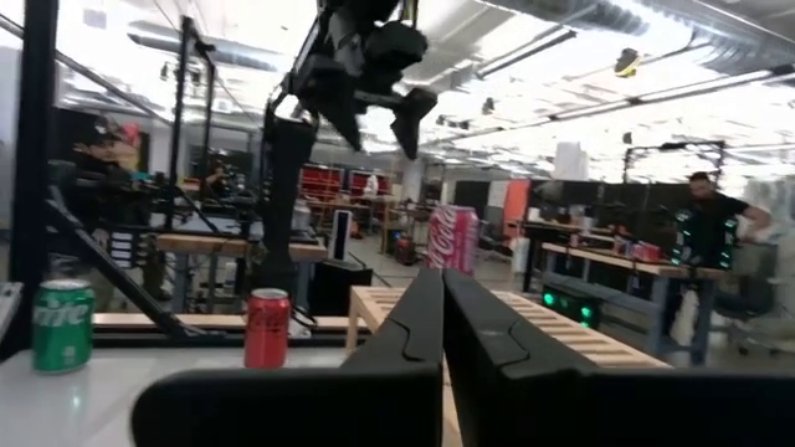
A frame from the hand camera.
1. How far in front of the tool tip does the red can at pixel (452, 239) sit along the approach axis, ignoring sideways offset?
0.38 m more.
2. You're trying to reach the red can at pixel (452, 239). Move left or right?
That's right.
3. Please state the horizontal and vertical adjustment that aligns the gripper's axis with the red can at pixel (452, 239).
Go 0.06 m to the right and 0.15 m down.
